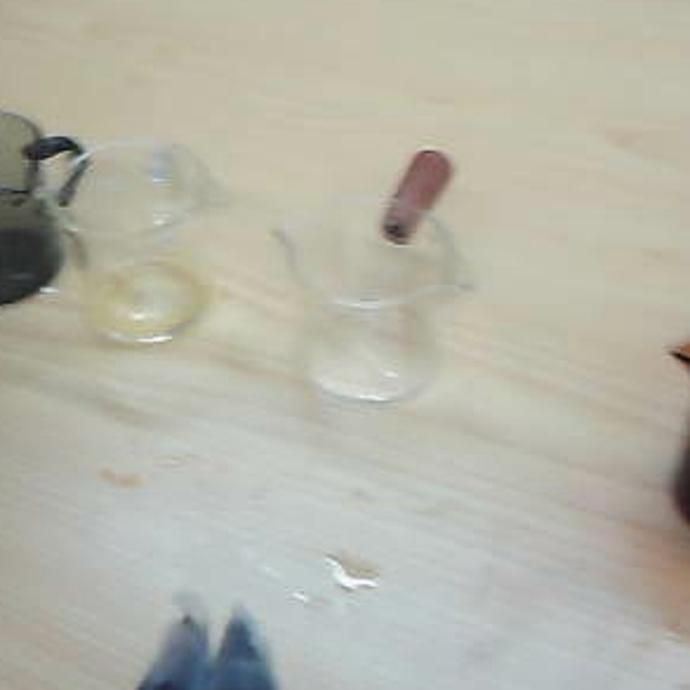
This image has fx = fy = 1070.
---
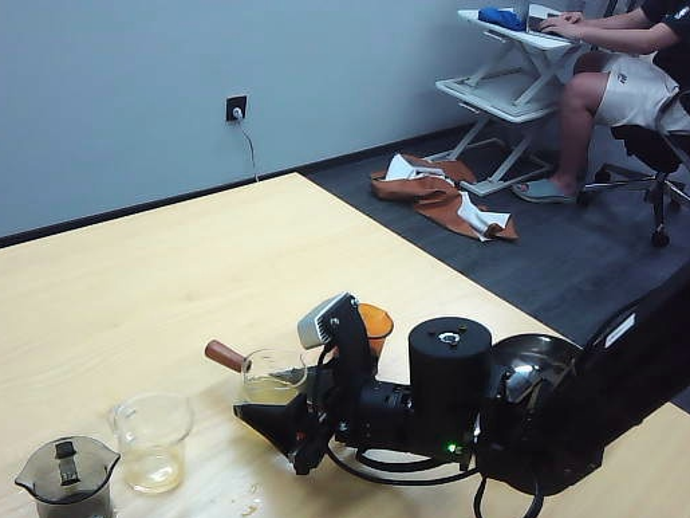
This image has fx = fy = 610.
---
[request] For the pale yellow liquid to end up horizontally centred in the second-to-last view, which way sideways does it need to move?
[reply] right
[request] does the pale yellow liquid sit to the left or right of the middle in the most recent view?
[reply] left
